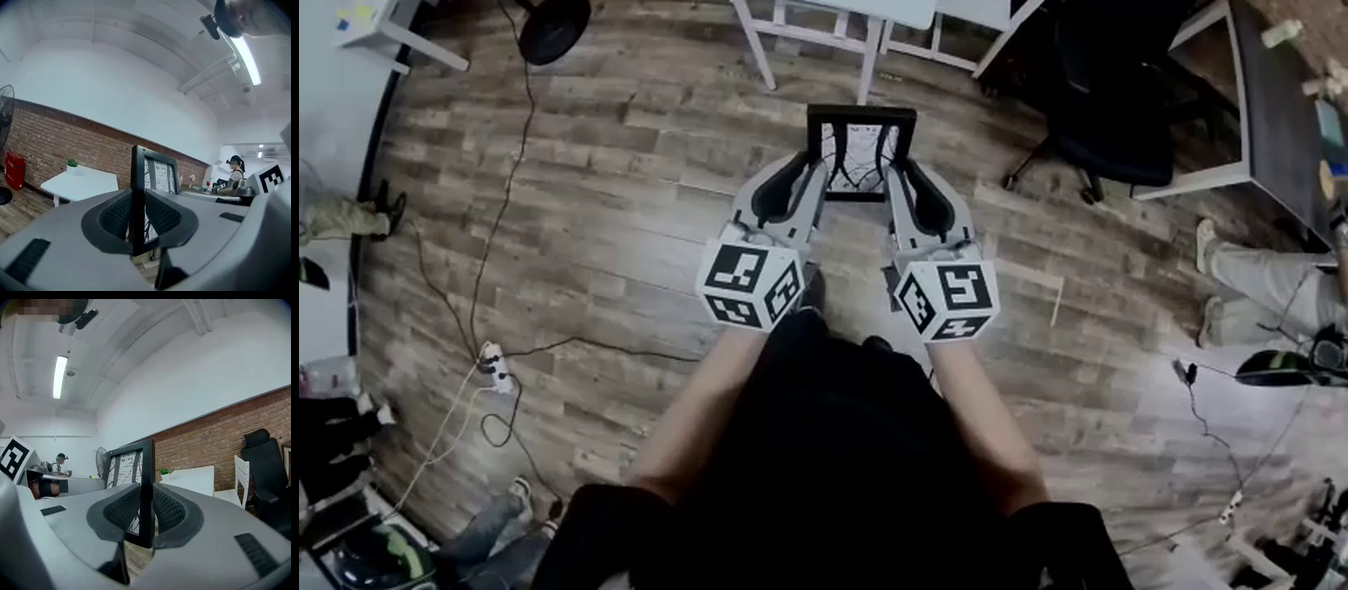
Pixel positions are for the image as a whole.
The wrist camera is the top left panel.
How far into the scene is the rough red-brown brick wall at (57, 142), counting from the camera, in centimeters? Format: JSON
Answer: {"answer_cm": 90.4}
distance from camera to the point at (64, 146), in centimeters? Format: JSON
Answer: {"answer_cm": 95.6}
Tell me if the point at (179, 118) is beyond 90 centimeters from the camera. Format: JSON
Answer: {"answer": true}
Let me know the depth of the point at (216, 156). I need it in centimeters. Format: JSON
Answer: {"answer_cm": 240.7}
